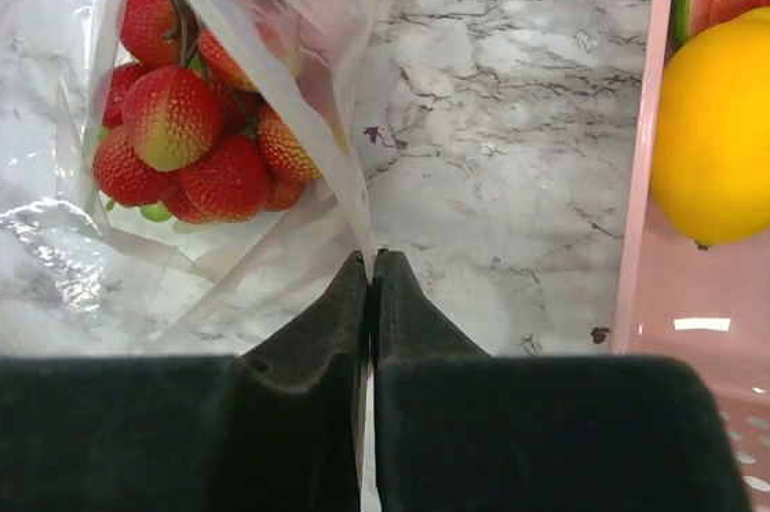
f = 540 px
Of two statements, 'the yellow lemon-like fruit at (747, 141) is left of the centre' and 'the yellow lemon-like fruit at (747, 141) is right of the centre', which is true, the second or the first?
the second
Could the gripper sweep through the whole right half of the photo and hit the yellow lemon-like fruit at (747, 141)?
yes
